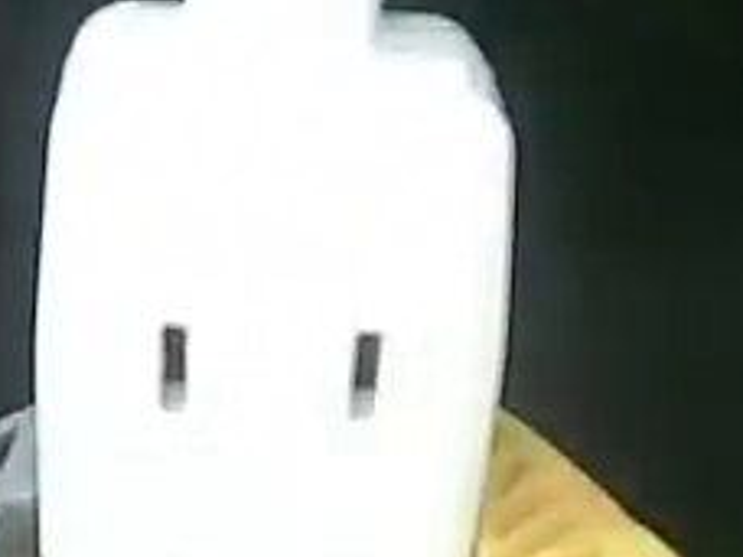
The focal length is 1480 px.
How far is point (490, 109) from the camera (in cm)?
9.5
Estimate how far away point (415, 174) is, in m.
0.092
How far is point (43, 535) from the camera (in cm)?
10.6
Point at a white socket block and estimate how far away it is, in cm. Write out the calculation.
Location: (278, 167)
Edge pixels: (37, 306), (502, 331)
Apparent size = √((502 - 37)² + (331 - 306)²) = 466 px
Physical size ≈ 3.1 cm
Distance = focal length × physical size / apparent size = 1480 × 3.1 / 466 = 9.8 cm
